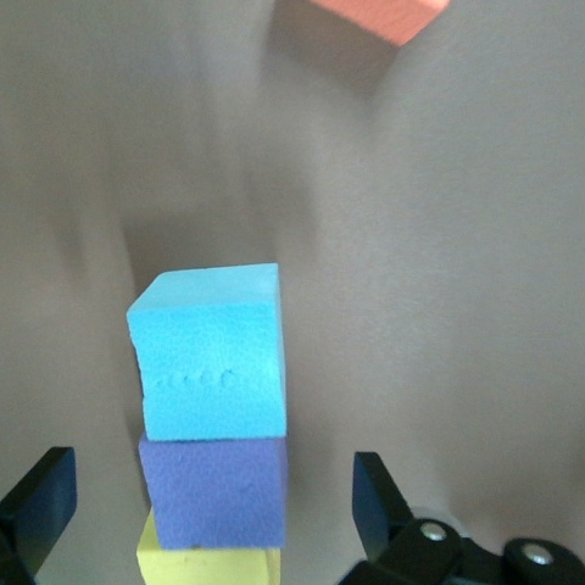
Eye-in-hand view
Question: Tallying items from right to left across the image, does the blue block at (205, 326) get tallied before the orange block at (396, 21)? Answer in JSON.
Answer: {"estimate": "no"}

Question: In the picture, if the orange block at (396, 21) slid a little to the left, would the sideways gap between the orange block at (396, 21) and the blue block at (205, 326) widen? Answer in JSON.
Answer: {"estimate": "no"}

